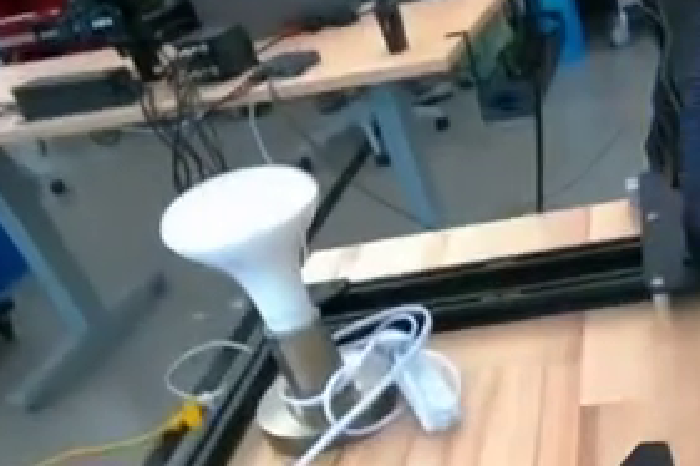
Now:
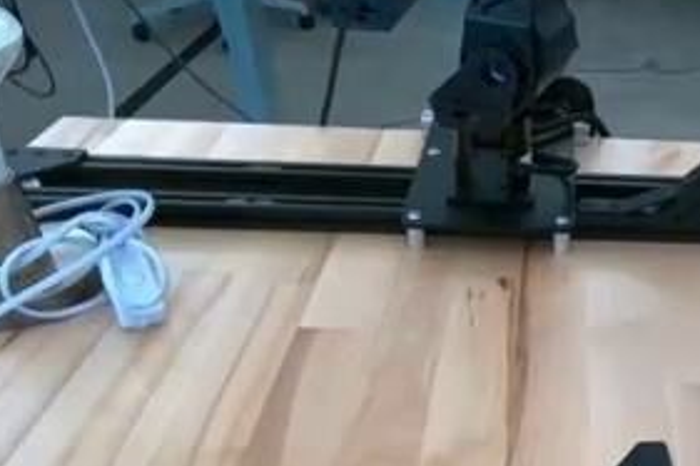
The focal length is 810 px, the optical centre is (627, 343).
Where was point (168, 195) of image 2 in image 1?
[429, 305]
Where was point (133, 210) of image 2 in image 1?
[410, 324]
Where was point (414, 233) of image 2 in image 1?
[659, 297]
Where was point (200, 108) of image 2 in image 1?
[381, 221]
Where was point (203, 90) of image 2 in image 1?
[380, 205]
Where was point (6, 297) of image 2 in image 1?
[332, 421]
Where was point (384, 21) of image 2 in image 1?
[527, 106]
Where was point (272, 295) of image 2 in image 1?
[546, 380]
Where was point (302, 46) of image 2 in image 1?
[444, 146]
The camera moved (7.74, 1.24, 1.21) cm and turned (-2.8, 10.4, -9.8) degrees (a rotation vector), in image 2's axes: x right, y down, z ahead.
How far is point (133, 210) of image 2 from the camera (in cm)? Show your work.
Match in image 1: (410, 324)
Lens distortion: small
Corrected for the turn = (410, 324) rotated by (2.8, -10.4, 9.8) degrees = (253, 229)
Parallax in x = 253 - 133 = 120 px
Pixels from centre = 253 - 627 = -374 px
Depth = (focal length * move right - pixels from centre * move ahead) / parallax = (810 * 7.74 - (-374) * 1.21) / 120 = (6269.4 - (-452.54)) / 120 = 6721.94 / 120 = 56.0 cm
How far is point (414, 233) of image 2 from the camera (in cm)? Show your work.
Match in image 1: (659, 297)
Lens distortion: small
Corrected for the turn = (659, 297) rotated by (2.8, -10.4, 9.8) degrees = (523, 250)
Parallax in x = 523 - 414 = 109 px
Pixels from centre = 523 - 627 = -104 px
Depth = (focal length * move right - pixels from centre * move ahead) / parallax = (810 * 7.74 - (-104) * 1.21) / 109 = (6269.4 - (-125.84)) / 109 = 6395.24 / 109 = 58.7 cm
